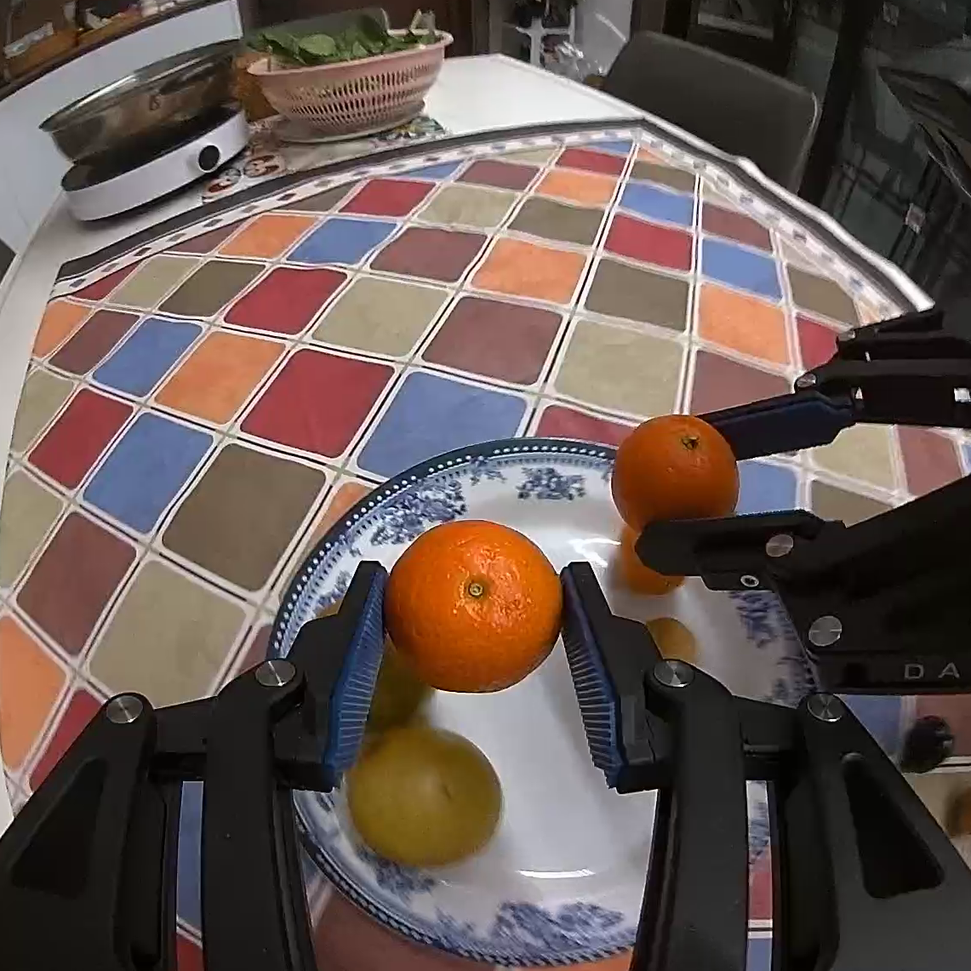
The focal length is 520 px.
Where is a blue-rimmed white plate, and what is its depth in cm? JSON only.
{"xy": [556, 884], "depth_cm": 13.3}
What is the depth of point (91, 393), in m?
0.289
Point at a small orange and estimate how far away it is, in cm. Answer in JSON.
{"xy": [471, 596], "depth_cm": 9.6}
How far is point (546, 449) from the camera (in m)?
0.236
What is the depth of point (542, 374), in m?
0.284
